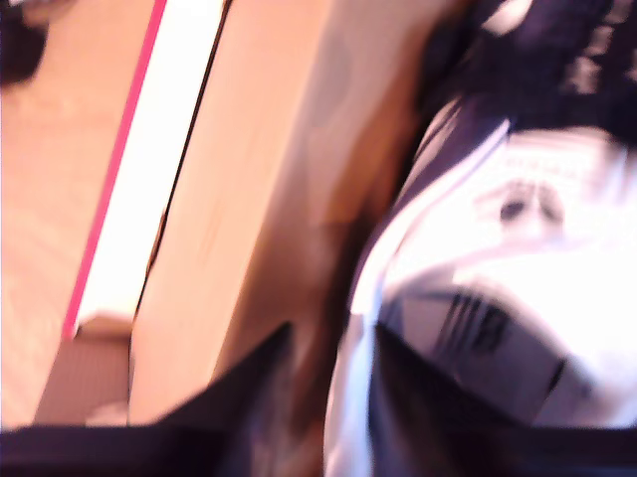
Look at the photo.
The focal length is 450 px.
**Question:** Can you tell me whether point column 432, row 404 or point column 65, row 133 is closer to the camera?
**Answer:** Point column 432, row 404 is closest.

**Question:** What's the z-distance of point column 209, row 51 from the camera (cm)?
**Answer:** About 30.4cm from the camera.

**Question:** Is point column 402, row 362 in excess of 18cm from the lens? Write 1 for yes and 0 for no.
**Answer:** 0

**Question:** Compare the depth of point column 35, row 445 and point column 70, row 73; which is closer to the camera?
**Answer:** Should be point column 35, row 445.

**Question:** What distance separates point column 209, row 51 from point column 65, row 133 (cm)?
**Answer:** 18.9cm

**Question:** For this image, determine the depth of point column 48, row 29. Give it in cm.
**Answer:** It's roughly 45.1cm from the lens.

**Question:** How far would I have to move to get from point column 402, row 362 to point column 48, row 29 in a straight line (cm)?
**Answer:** roughly 51.3cm

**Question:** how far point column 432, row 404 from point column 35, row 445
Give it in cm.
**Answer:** 6.3cm or so.

